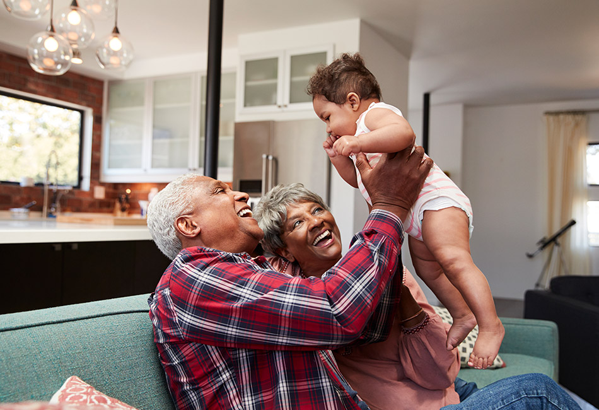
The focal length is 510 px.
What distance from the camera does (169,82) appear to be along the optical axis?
5855 millimetres

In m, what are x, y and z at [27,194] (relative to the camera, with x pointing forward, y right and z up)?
(5.41, -2.90, 0.11)

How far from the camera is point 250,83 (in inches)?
197

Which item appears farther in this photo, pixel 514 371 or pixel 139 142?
pixel 139 142

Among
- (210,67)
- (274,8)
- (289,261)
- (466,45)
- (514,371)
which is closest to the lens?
(289,261)

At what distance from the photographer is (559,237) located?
23.1 feet

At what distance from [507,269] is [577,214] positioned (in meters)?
1.22

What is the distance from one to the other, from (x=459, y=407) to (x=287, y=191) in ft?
2.73

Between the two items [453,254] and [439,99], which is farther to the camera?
[439,99]

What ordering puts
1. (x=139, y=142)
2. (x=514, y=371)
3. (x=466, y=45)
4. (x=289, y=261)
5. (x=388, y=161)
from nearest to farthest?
(x=388, y=161), (x=289, y=261), (x=514, y=371), (x=466, y=45), (x=139, y=142)

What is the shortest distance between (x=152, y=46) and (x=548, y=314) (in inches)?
179

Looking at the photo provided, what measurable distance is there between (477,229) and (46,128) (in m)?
6.10

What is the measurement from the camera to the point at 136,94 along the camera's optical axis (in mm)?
6082

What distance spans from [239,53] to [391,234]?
4.30 meters

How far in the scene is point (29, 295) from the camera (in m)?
2.29

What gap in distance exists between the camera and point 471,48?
5.11 metres

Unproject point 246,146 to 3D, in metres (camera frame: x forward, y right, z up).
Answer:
(4.84, -0.50, 0.56)

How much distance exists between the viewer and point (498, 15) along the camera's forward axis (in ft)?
14.0

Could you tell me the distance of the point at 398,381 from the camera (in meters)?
1.41

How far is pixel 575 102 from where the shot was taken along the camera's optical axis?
283 inches

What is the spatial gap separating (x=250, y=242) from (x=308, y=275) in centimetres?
35

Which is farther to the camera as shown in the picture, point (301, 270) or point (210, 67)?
point (210, 67)

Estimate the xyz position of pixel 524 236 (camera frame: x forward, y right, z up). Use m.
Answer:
(7.40, 3.29, -0.46)
